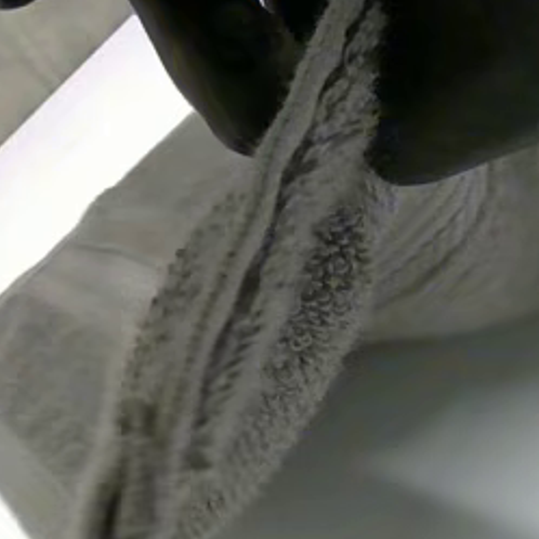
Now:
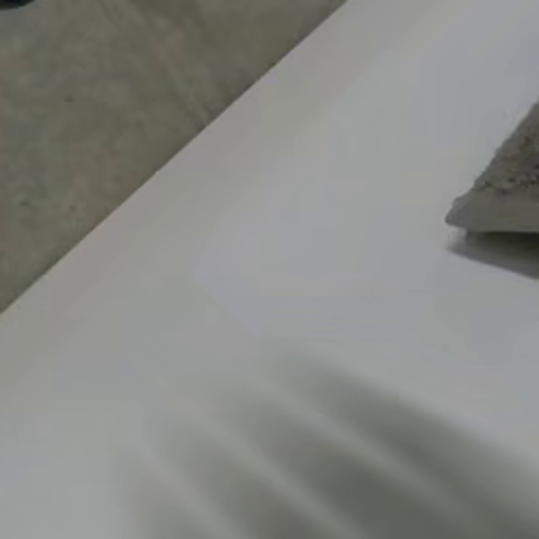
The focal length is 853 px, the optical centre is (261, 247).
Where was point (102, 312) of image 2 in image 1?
out of view
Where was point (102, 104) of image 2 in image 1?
out of view
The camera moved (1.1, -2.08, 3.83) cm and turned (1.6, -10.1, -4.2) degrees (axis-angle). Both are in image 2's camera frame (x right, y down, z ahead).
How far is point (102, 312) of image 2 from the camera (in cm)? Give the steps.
In image 1: out of view, so can't triangulate
Depth ≈ 50.5 cm
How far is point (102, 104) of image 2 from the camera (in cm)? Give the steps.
In image 1: out of view, so can't triangulate
Depth ≈ 66.1 cm
